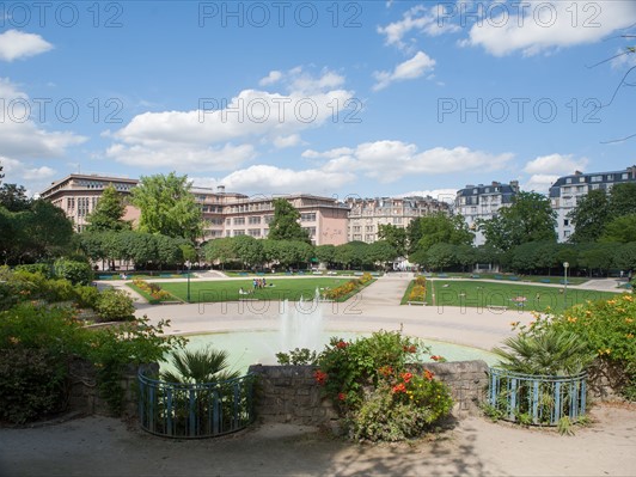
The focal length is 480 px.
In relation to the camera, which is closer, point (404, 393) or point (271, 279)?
point (404, 393)

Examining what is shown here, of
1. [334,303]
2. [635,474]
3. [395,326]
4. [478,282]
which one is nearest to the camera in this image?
[635,474]

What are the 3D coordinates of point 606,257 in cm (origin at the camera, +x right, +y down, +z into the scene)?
(3627, 242, 6078)

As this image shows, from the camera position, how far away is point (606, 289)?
47.6 m

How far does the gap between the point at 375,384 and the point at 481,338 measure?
1260 cm

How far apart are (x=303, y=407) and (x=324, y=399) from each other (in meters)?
0.40

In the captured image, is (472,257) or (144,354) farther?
(472,257)

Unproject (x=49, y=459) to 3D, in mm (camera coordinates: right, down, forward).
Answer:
(-3733, 3078, 6688)

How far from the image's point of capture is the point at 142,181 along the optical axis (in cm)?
7468

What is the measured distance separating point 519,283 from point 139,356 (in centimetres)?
5552

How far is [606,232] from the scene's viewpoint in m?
72.5

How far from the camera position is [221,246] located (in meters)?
77.5

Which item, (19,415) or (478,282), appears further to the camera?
(478,282)

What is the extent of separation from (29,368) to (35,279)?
15650 millimetres

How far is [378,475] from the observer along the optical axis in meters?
6.41

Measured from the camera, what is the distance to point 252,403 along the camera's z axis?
8.24m

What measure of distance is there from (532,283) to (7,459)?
58.4 meters

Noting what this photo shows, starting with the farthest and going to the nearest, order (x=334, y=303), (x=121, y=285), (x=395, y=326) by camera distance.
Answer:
(x=121, y=285)
(x=334, y=303)
(x=395, y=326)

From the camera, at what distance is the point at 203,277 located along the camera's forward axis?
63268mm

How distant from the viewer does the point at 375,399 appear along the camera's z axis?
25.1 feet

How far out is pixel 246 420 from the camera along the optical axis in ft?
26.4

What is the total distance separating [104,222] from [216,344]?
6567 cm

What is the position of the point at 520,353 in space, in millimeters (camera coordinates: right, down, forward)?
(3847, 2181, 9175)
